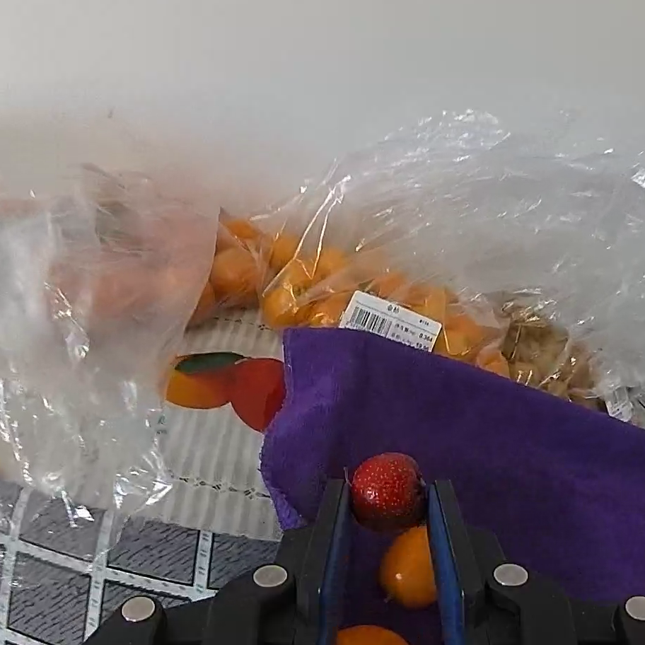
Q: Who's closer to the camera, the purple towel or the small red strawberry at (388,496)?
A: The small red strawberry
